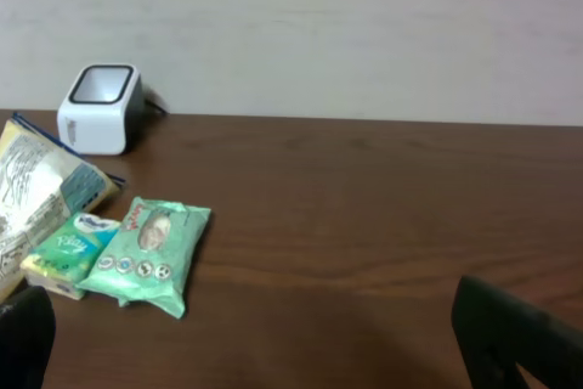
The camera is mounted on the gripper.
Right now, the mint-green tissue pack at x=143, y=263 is 22.2 cm from the gripper tips.
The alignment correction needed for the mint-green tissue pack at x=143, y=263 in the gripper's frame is 7.8 cm to the left and 11.5 cm down.
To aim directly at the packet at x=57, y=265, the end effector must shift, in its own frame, down.
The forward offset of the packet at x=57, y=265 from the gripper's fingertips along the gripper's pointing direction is 17.1 cm.
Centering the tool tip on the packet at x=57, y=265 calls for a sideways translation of 14.3 cm to the left.
